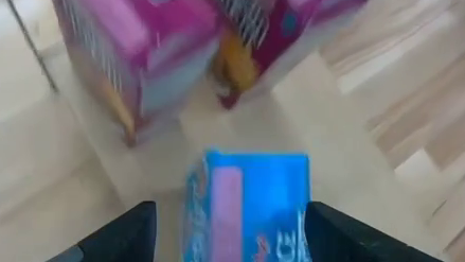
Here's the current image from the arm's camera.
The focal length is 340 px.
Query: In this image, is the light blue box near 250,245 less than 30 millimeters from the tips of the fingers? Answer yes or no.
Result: yes
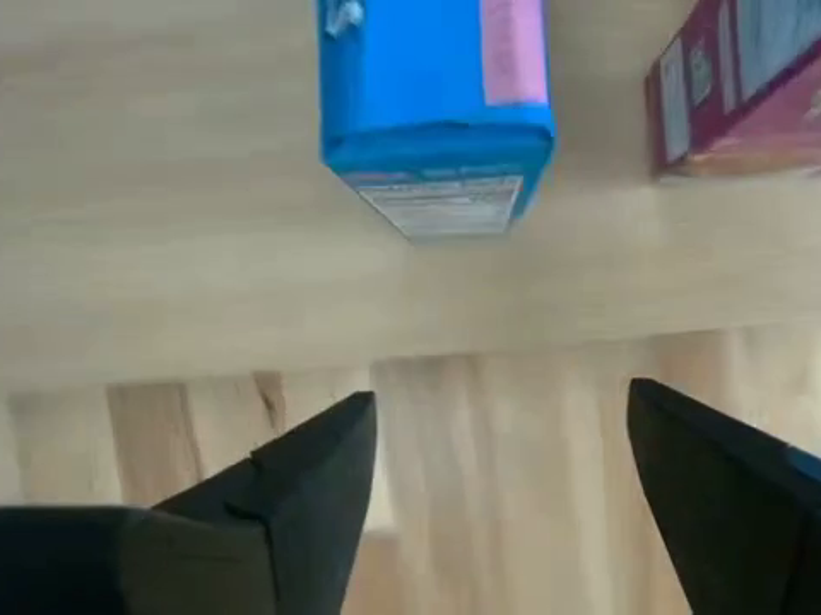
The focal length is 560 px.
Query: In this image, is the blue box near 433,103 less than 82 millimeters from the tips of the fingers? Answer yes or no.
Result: yes
